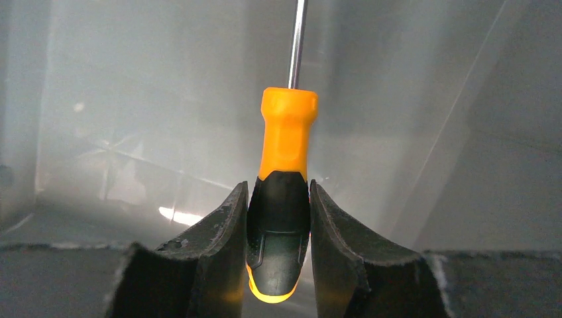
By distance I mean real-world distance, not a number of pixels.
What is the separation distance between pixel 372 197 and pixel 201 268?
153 mm

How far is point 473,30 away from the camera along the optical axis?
15.9 centimetres

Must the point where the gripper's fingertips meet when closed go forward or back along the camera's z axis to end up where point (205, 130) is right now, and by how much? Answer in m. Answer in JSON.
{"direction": "forward", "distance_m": 0.032}

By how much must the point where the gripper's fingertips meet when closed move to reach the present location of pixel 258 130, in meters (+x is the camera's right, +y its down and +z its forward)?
(-0.014, -0.035, 0.030)

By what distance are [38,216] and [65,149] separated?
0.186 ft

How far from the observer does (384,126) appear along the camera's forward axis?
0.176m

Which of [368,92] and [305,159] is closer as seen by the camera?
[305,159]

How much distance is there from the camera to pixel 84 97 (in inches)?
7.03

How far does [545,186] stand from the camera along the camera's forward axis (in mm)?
186

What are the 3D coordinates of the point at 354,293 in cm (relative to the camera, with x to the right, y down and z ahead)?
(1.5, 2.9, 6.1)

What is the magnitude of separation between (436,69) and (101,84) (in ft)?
0.666

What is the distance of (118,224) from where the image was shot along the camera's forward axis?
0.664 feet

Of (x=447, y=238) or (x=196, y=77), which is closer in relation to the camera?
(x=196, y=77)

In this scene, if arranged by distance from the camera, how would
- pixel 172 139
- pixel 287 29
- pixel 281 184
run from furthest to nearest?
pixel 172 139
pixel 287 29
pixel 281 184

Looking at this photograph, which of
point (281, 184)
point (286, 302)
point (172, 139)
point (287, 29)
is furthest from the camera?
point (286, 302)

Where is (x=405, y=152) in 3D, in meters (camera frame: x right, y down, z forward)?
(0.077, -0.004, 0.180)

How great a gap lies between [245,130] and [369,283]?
140mm

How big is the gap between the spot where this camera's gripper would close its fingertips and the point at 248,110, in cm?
5.8

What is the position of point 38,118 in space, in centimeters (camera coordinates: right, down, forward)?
(-15.8, -2.6, 18.2)

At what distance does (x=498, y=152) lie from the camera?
0.592 feet

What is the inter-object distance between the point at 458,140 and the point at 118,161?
0.220 metres

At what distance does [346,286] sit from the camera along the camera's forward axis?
6.7 cm

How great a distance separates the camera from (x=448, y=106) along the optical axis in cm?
17.1

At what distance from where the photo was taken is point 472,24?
158mm

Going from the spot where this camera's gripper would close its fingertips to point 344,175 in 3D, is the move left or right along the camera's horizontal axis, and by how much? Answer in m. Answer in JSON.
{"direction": "right", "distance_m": 0.041}

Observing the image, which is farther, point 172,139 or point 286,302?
point 286,302

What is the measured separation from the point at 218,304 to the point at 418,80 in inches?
6.27
